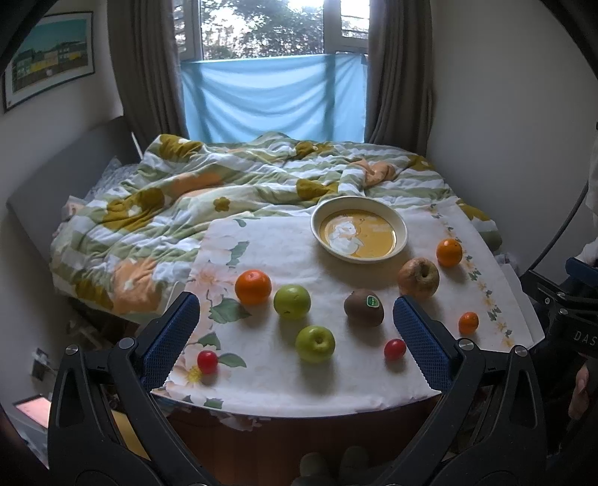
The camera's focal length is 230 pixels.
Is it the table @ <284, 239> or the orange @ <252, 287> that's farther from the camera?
The table.
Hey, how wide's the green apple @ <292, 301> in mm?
53 millimetres.
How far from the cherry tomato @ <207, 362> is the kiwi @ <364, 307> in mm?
229 millimetres.
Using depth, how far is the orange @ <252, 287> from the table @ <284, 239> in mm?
155 millimetres.
